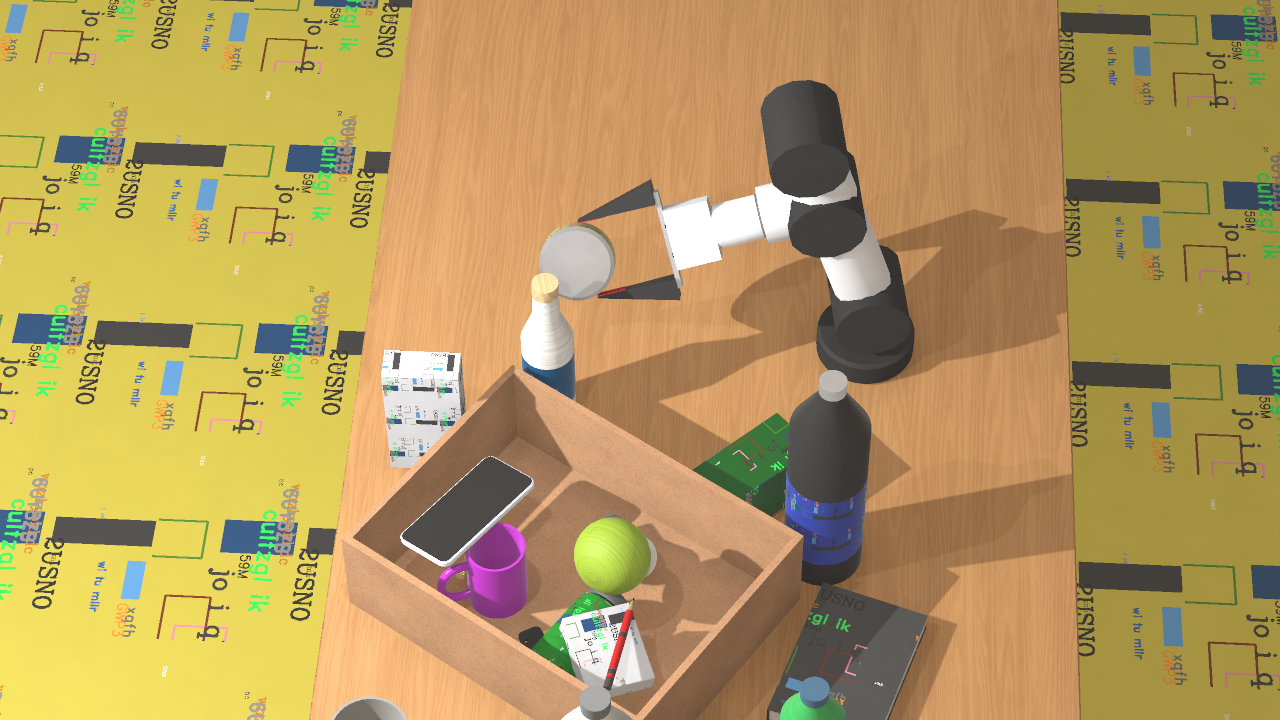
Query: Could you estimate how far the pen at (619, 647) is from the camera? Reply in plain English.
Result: The pen at (619, 647) is at a depth of 11.3 ft.
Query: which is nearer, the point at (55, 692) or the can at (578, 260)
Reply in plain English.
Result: Comparing the point at (55, 692) and the can at (578, 260), the smaller distance from the camera belongs to the can at (578, 260).
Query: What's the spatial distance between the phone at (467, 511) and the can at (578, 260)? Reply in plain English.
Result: As the crow flies, the phone at (467, 511) to the can at (578, 260) is 1.0 ft.
